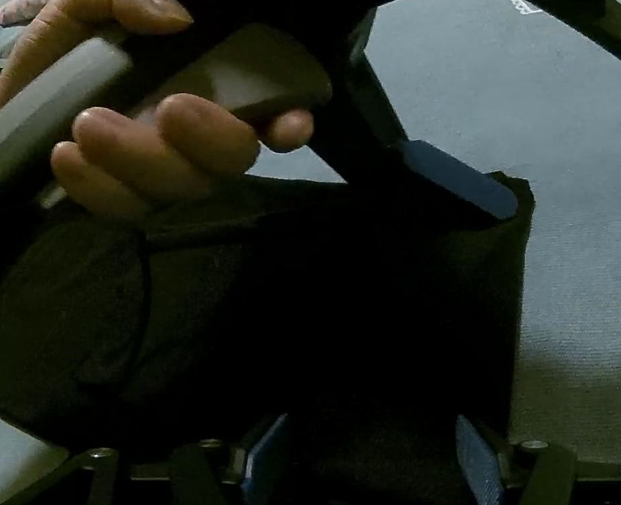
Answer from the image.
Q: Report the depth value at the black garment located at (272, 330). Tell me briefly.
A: I'd say 8.9 inches.
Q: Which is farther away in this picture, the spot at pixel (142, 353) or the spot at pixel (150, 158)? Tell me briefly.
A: the spot at pixel (142, 353)
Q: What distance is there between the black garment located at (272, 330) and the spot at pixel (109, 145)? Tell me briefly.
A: 5.0 inches
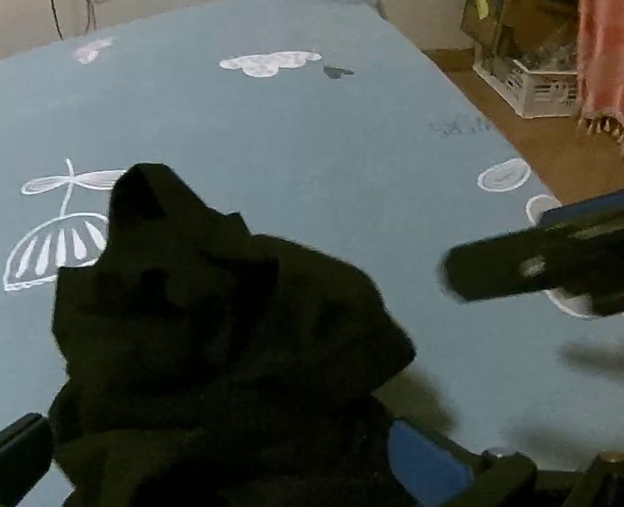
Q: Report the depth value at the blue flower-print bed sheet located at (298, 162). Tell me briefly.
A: I'd say 19.9 inches.
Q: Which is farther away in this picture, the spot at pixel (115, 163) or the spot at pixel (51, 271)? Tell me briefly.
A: the spot at pixel (115, 163)
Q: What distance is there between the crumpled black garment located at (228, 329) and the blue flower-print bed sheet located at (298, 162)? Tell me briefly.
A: 10.9 inches
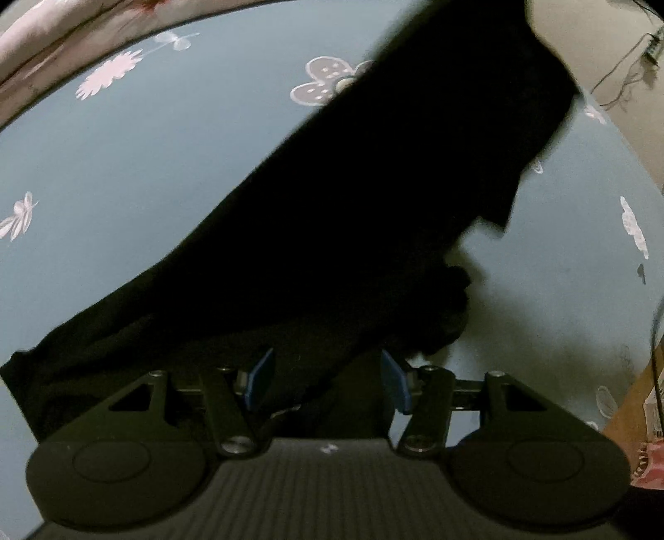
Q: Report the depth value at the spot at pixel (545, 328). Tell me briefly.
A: I'd say 11.1 inches.
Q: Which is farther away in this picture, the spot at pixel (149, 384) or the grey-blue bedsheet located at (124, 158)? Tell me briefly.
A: the grey-blue bedsheet located at (124, 158)
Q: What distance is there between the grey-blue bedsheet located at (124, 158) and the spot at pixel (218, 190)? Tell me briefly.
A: 5.8 inches
